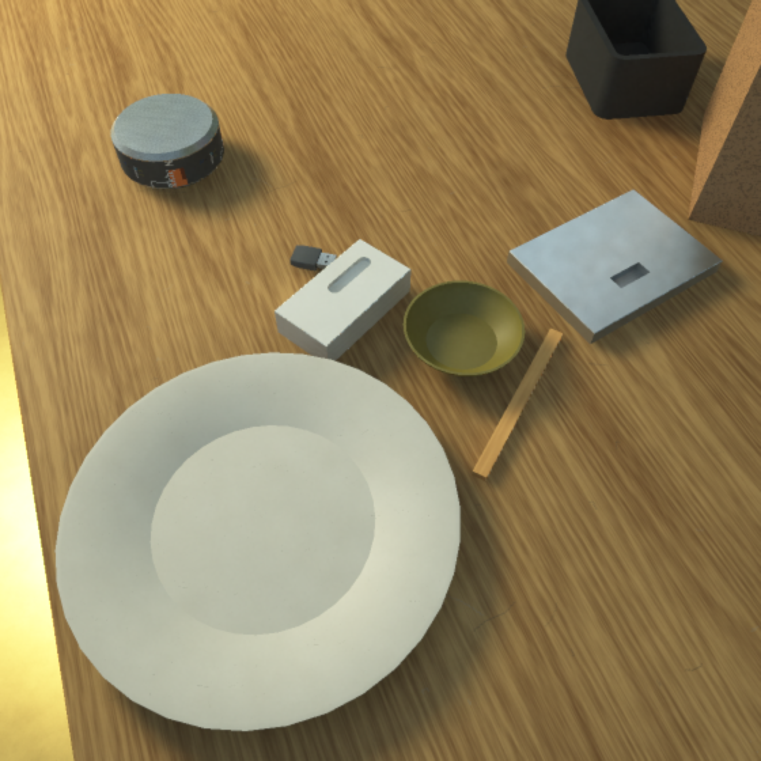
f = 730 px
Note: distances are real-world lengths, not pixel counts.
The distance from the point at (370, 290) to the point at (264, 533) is 17.9 cm.
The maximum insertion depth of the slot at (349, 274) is 0.4 cm.
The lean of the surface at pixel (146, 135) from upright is 90°.
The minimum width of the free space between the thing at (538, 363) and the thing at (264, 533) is 1.8 cm.
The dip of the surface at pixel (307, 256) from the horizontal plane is 2°.
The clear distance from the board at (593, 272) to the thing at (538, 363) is 1.3 cm.
